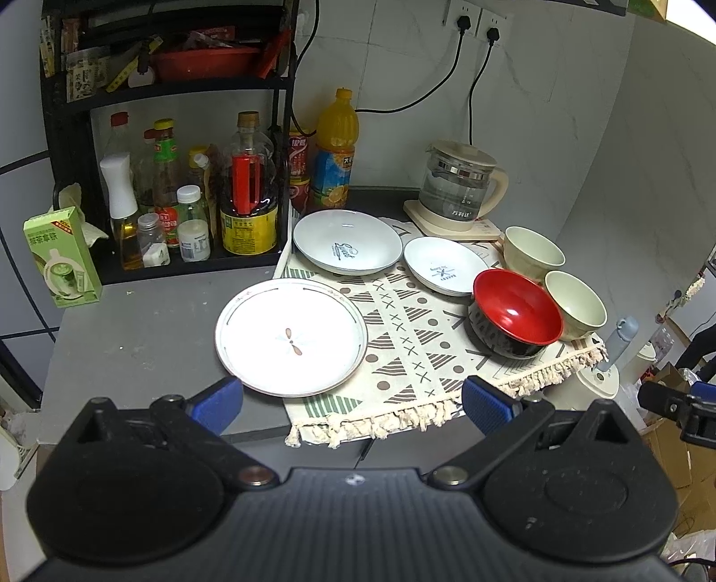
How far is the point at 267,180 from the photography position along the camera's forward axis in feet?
1.59

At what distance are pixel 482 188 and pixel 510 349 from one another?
372mm

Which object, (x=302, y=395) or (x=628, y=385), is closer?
(x=302, y=395)

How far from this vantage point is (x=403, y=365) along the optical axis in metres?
0.44

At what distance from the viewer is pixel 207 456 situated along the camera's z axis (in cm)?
6.4

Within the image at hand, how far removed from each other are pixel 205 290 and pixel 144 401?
0.686 feet

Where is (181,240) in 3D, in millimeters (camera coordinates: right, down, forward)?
(-280, -95, 487)

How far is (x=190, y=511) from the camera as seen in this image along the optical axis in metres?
0.04

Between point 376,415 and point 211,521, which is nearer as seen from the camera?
point 211,521

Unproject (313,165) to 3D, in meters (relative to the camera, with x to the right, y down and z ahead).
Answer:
(-0.077, -0.259, 0.615)

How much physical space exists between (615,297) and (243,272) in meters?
1.21

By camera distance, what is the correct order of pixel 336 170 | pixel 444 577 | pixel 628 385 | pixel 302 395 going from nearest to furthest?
pixel 444 577 < pixel 302 395 < pixel 336 170 < pixel 628 385

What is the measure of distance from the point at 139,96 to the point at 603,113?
1301 mm

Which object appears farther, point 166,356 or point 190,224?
point 190,224

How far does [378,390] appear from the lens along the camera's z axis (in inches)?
16.01

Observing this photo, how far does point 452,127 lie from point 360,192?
0.28 m

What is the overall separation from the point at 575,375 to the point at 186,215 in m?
1.07

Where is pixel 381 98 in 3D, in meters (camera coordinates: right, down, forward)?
(0.059, -0.419, 0.608)

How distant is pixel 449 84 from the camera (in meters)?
0.62

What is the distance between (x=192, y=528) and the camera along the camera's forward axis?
0.04 meters

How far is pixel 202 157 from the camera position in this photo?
1.440 ft

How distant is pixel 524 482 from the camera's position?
0.172 ft

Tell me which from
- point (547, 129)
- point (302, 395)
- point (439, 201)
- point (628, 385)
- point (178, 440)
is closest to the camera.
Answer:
point (178, 440)
